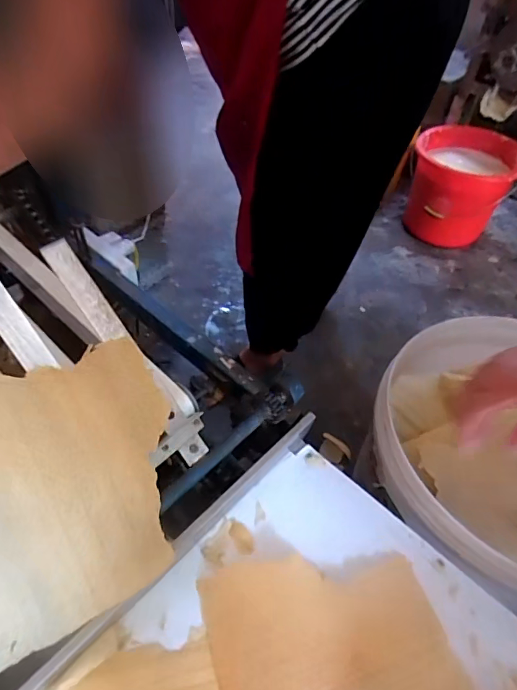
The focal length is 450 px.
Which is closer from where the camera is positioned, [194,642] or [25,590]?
[25,590]

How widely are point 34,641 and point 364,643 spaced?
35.0 cm

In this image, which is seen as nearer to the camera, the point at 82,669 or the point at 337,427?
the point at 82,669

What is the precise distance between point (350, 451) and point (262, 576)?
22.09 inches

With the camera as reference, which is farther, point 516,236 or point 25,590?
point 516,236

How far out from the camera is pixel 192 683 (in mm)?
479

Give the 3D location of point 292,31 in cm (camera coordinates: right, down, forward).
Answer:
(3.8, -35.7, 51.6)

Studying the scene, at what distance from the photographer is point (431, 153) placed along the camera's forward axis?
5.019 feet

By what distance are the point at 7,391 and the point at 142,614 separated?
297 mm

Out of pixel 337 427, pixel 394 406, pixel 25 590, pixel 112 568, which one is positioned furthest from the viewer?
pixel 337 427

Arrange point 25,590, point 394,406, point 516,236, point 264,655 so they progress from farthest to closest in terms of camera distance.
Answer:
point 516,236 → point 394,406 → point 264,655 → point 25,590

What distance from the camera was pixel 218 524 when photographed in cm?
58.0

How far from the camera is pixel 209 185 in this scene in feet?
6.070

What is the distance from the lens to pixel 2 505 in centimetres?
39.9

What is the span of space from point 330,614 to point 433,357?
20.12 inches

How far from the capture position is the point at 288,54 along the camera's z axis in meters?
0.539

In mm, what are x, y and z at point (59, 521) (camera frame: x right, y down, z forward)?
(-192, 170, 419)

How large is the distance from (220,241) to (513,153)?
0.957 meters

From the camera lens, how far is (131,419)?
1.584ft

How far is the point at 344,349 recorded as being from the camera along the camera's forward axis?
1237 millimetres

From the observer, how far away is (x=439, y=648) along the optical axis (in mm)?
521

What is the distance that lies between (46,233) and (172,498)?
0.570 meters

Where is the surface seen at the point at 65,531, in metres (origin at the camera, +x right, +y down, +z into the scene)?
(-0.186, 0.179, 0.420)
